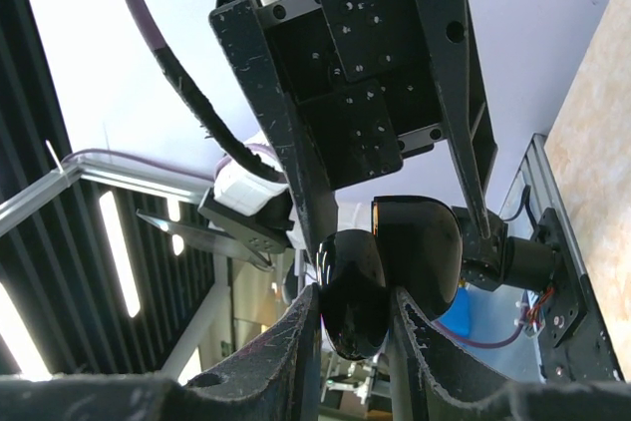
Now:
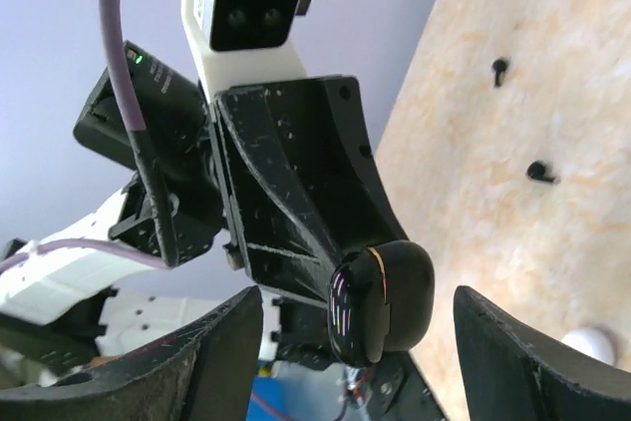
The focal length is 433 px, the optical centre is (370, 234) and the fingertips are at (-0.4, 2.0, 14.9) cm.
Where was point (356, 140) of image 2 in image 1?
[445, 17]
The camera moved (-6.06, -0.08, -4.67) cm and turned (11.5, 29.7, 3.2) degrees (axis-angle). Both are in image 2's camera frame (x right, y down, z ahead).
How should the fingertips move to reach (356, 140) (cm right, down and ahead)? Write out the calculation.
In image 1: (445, 17)
Lens distortion: small
Corrected for the turn = (445, 17) rotated by (-11.5, -29.7, -3.2) degrees = (206, 113)
Disparity in x = 206 - 356 = -150 px
Pixels from centre = 206 - 370 = -164 px
Depth = (focal length * move right - pixels from centre * move ahead) / disparity = (433 * (-6.06) - (-164) * (-4.67)) / (-150) = (-2623.98 - 765.88) / (-150) = -3389.86 / (-150) = 22.6 cm
Right of the camera = (x - centre x) * depth / focal length = (356 - 370) * 22.6 / 433 = -0.7 cm
Down from the camera = (y - centre y) * depth / focal length = (140 - 234) * 22.6 / 433 = -4.9 cm
Offset = (right, down, depth) - fingertips = (-0.7, -4.9, 22.6) - (-0.4, 2.0, 14.9) = (-0.3, -6.9, 7.7) cm
Would closing now pinch that exact spot? no
